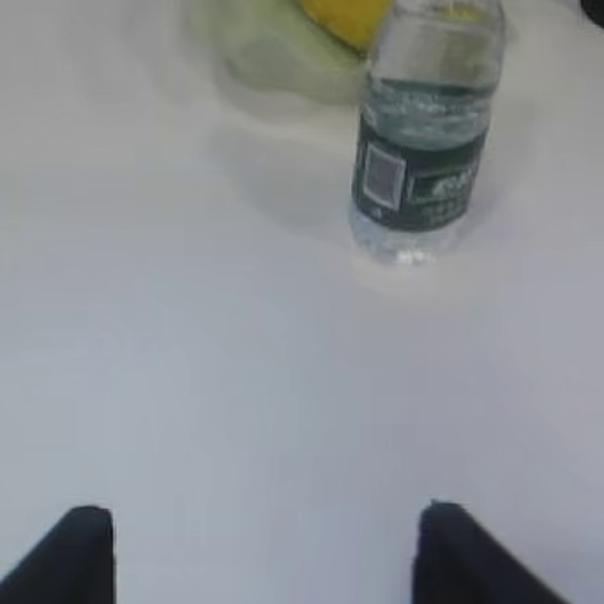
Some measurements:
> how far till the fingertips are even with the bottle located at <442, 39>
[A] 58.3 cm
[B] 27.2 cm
B
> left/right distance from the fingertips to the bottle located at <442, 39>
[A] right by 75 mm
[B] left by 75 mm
A
